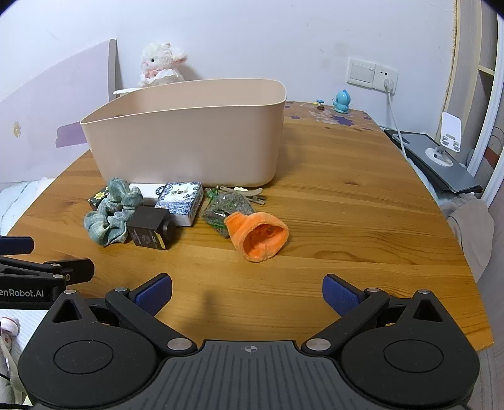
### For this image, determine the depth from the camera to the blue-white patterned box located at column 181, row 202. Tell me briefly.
26.3 cm from the camera.

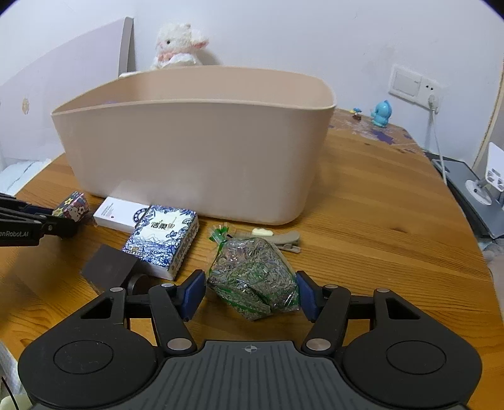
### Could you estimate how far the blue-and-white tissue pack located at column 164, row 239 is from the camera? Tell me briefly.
Estimated at 17.7 cm.

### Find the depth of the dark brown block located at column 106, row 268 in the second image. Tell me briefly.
14.2 cm.

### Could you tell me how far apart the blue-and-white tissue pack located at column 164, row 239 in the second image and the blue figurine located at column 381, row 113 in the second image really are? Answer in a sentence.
The distance is about 57.0 cm.

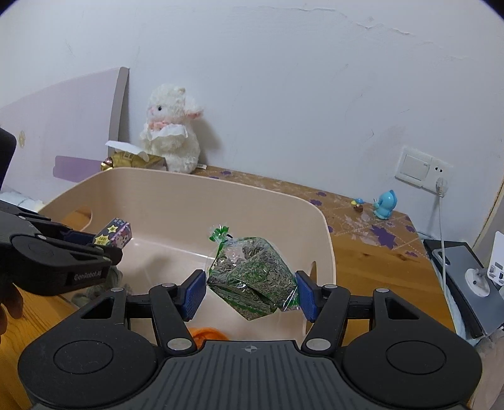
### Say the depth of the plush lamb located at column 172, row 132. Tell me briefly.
47.7 cm, roughly.

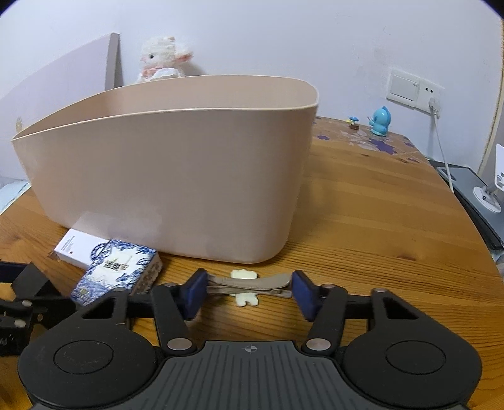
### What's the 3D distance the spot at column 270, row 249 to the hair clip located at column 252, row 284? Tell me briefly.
Close to 2.8 cm.

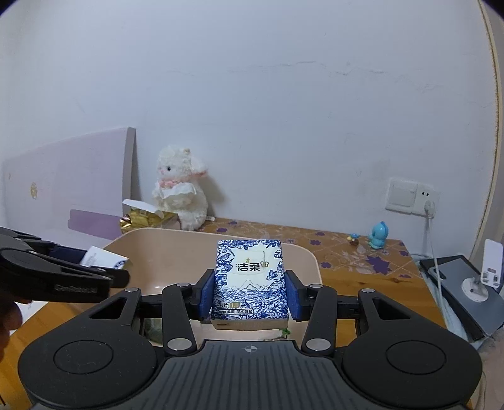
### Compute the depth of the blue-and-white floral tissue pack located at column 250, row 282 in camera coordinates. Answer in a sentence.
I'd say 13.0 cm.

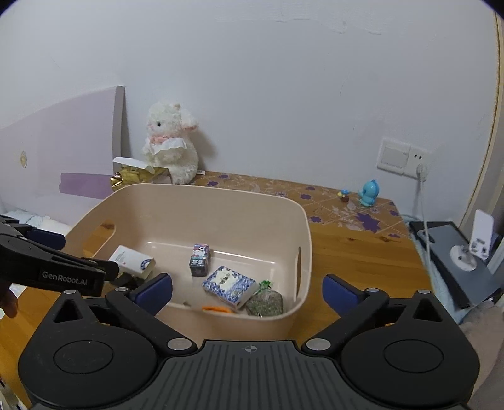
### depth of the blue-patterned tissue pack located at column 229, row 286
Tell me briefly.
Depth: 30.4 cm.

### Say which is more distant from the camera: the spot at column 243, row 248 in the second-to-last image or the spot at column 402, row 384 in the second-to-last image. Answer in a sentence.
The spot at column 243, row 248 in the second-to-last image, it's more distant.

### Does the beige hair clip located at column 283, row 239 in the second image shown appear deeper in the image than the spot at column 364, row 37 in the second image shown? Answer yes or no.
no

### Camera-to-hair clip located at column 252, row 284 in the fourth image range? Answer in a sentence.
It's 15.5 cm away.

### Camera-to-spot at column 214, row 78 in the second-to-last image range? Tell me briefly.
About 56.0 cm.

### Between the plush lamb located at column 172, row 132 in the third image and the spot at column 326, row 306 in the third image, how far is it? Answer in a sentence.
My estimate is 50.1 cm.

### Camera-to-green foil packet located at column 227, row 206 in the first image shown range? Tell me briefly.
About 24.2 cm from the camera.

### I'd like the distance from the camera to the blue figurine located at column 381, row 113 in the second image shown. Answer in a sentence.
That's 47.6 cm.

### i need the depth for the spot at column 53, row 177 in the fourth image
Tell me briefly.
Somewhere near 13.6 cm.

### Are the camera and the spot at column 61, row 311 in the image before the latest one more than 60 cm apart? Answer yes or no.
no

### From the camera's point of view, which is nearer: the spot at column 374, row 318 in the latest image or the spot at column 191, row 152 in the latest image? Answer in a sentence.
That's the spot at column 374, row 318 in the latest image.

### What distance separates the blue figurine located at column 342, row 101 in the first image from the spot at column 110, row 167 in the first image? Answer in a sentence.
They're about 61.6 cm apart.

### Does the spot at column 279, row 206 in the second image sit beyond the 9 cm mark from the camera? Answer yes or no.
yes

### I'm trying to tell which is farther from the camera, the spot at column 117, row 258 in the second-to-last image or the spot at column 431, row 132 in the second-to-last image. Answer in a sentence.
The farther one is the spot at column 431, row 132 in the second-to-last image.

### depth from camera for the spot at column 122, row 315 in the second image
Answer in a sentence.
That's 6.7 cm.

